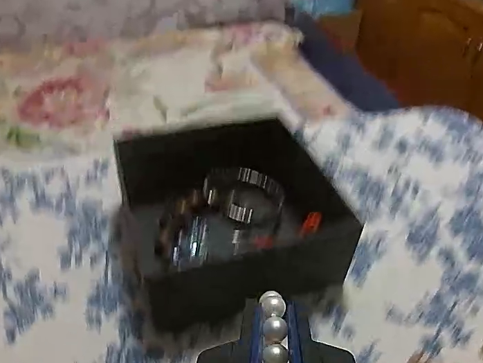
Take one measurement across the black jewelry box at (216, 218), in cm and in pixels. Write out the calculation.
Real size: about 15.1 cm
Edge pixels: (125, 239), (337, 191)
Size in the image = sqrt((337 - 125)^2 + (239 - 191)^2) = 217 px
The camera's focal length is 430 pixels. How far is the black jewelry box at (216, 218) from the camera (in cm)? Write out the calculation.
Depth = focal length * real size / size in the image = 430 * 15.1 / 217 = 29.9 cm
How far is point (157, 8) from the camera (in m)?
1.872
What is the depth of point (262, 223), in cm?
29.6
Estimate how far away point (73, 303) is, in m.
0.242
